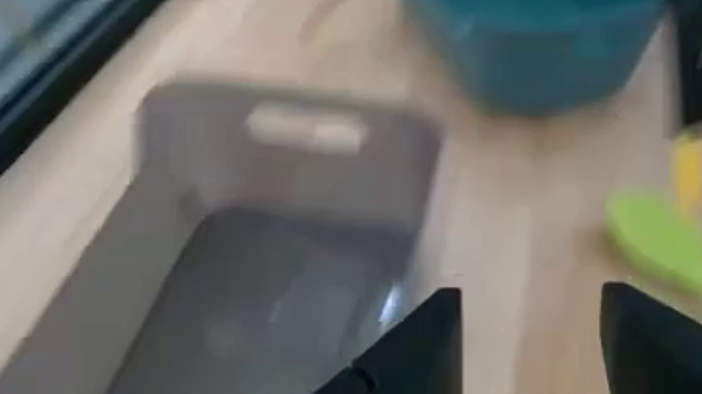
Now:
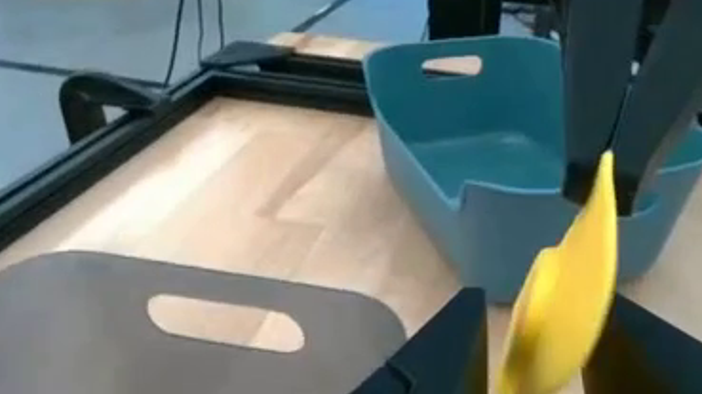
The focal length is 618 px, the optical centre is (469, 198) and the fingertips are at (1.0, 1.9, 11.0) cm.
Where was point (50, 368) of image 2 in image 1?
[193, 159]
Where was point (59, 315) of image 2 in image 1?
[192, 126]
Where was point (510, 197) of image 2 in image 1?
[513, 34]
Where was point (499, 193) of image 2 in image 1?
[503, 30]
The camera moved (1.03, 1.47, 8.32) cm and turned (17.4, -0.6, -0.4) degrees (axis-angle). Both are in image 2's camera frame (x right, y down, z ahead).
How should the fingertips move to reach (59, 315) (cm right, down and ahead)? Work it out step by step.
In image 1: (192, 126)
Lens distortion: small
Corrected for the turn = (192, 126) rotated by (-17.4, 0.6, 0.4) degrees = (197, 313)
Disparity in x = 197 - 59 = 138 px
Pixels from centre = 197 - 469 = -272 px
Depth = (focal length * move right - pixels from centre * move ahead) / disparity = (618 * 1.03 - (-272) * 8.32) / 138 = (636.54 - (-2263.04)) / 138 = 2899.58 / 138 = 21.0 cm
Right of the camera: about -14.1 cm
Down from the camera: about 4.0 cm
Offset = (right, down, depth) - fingertips = (-14.1, 4.0, 21.0) - (1.0, 1.9, 11.0) = (-15.1, 2.1, 10.0) cm
Between the fingers? no
